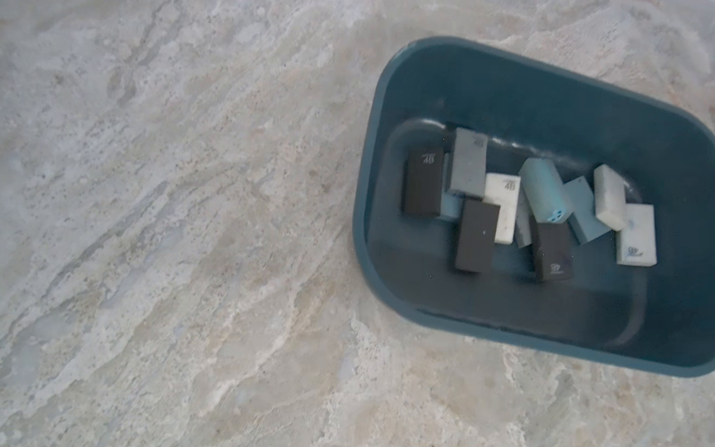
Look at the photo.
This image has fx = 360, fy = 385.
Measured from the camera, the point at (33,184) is 24.0 centimeters away.
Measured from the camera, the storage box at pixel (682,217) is 25.3 centimeters away.
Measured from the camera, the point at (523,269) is 26.0 centimeters away.
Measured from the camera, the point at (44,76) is 26.0 centimeters away.
